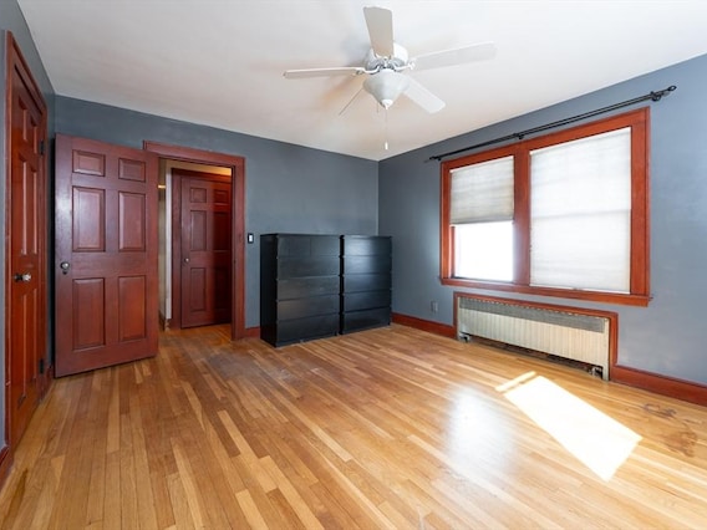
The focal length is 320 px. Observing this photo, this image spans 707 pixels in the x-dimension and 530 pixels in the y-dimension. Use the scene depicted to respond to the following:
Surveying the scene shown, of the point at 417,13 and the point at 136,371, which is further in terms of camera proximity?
the point at 136,371

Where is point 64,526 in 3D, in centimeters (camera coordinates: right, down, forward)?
(-114, 103, 125)

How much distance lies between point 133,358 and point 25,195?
173cm

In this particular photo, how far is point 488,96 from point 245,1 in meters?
2.16

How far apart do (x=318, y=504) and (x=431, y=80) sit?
2.94 meters

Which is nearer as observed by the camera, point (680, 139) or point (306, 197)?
point (680, 139)

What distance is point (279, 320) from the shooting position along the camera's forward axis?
12.0 feet

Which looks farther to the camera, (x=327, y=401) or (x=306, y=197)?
(x=306, y=197)

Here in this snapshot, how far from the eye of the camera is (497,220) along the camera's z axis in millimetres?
3622

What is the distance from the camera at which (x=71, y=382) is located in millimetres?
2626

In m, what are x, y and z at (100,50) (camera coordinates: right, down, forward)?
(-1.77, -1.50, 2.23)

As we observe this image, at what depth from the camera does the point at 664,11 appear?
74.8 inches

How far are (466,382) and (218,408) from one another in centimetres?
193

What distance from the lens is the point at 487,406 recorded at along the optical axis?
229cm

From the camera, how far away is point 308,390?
8.32ft

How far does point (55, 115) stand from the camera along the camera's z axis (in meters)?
2.88

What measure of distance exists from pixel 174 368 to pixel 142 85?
8.21ft

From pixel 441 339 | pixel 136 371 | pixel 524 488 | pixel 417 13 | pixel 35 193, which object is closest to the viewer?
pixel 524 488

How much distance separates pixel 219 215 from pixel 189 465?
12.5 ft

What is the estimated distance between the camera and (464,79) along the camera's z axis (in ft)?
8.58

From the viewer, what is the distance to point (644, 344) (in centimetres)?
261

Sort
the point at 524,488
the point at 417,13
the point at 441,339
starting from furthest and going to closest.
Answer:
the point at 441,339 > the point at 417,13 > the point at 524,488

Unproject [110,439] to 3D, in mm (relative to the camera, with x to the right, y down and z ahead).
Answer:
(-1403, 1007, 1837)
